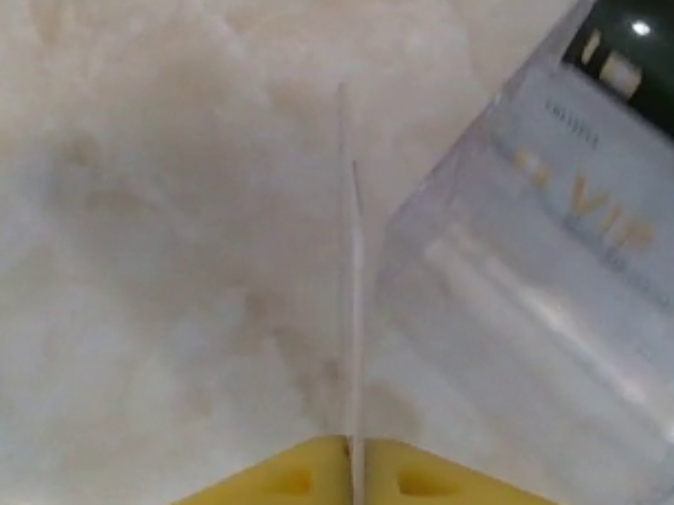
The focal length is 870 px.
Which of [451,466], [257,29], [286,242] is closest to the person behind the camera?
[451,466]

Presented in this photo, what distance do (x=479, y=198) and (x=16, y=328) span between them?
0.18 m

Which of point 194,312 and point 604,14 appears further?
point 194,312

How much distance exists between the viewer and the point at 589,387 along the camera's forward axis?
0.27m

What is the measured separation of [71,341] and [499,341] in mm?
152

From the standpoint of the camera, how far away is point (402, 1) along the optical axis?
12.37 inches

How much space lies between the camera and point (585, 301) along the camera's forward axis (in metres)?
0.25

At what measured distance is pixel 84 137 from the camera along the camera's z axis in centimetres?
33.3

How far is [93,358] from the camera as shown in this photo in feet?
1.03

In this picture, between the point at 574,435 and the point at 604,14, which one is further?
the point at 574,435

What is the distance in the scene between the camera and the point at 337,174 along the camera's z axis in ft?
1.00

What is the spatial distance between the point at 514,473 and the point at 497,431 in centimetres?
1.3

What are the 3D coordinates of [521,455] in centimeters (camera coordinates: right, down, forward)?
(5.7, 6.2, 27.3)

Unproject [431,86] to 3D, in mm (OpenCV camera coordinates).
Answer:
(34, -59, 305)

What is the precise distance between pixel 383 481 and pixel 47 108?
0.29 m

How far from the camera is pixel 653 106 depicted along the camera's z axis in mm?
233

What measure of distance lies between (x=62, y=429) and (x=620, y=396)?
18.8 centimetres

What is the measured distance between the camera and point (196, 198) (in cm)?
31.7

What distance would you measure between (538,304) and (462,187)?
48 millimetres

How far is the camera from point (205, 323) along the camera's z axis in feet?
1.00

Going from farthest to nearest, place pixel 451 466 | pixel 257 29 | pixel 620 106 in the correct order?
1. pixel 257 29
2. pixel 620 106
3. pixel 451 466

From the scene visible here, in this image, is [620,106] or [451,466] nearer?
[451,466]

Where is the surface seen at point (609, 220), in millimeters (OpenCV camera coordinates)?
(75, -9, 237)
